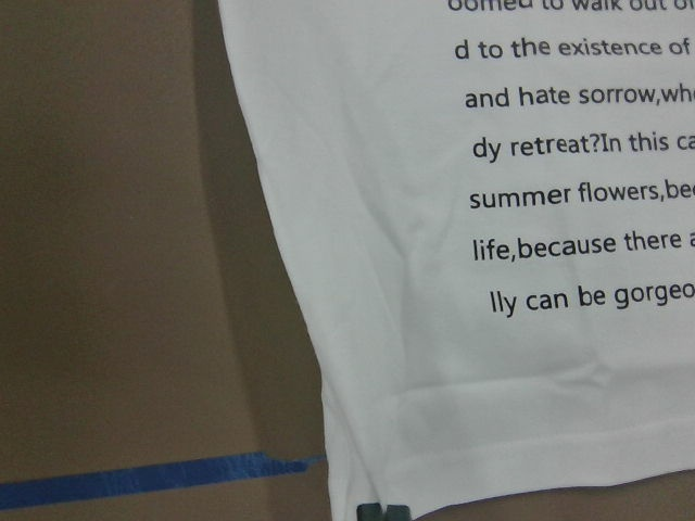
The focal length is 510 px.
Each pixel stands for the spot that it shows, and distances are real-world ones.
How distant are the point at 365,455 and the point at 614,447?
112 millimetres

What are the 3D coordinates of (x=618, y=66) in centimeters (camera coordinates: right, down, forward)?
(12.3, -9.0, 23.0)

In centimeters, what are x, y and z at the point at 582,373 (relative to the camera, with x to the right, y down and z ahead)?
(10.0, 4.7, 21.5)

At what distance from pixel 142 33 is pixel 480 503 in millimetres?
240

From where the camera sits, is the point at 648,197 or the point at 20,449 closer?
the point at 20,449

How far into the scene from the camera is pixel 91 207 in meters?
0.203

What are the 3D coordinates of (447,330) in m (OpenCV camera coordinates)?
(0.041, 0.028, 0.208)

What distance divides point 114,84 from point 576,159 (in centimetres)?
19.9

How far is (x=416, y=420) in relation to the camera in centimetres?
20.4

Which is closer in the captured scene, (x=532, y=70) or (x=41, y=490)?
(x=41, y=490)

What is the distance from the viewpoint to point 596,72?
0.228 m

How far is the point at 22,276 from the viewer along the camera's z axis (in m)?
0.198

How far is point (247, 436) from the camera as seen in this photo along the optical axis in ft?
0.660

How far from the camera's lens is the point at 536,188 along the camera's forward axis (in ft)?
0.721

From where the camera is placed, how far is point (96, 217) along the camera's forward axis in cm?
20.2

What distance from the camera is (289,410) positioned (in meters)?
0.204

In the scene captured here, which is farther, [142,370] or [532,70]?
[532,70]

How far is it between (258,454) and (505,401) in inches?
4.06

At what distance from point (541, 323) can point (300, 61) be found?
5.92 inches

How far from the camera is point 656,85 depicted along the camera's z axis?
0.759ft

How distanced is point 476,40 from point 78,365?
0.705ft
